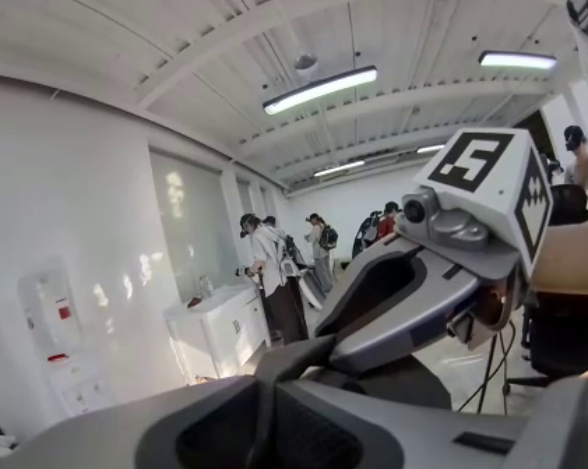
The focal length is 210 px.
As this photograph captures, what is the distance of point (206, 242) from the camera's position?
2557mm

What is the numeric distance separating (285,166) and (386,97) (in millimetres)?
2327

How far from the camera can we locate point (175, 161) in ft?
7.863

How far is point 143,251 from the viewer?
57.87 inches

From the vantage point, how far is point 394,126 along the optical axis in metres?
3.660

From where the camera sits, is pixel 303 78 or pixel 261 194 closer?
pixel 303 78

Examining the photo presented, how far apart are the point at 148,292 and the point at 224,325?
0.698m

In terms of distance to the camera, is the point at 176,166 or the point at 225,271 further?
the point at 225,271

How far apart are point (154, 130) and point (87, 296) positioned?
1930mm

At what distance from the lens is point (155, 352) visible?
125.7 centimetres

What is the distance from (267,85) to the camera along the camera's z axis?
87.46 inches

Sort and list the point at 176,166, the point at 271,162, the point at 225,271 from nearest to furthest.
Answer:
1. the point at 176,166
2. the point at 225,271
3. the point at 271,162

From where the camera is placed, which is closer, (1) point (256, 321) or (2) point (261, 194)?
(1) point (256, 321)

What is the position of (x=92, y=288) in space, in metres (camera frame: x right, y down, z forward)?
(-1.311, 0.315, 0.966)

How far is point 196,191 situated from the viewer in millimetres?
2654

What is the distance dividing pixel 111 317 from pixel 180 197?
65.14 inches

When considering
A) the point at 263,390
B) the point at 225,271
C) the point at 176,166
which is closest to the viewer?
the point at 263,390

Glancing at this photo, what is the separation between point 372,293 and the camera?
153 mm

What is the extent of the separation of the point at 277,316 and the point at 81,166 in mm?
2136

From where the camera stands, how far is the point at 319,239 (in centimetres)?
371.8

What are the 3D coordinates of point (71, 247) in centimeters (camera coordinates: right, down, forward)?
(-140.8, 2.9, 90.3)

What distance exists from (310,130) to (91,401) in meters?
3.768

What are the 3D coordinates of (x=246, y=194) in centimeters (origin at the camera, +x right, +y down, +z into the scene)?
(-88.9, -77.9, 396.8)
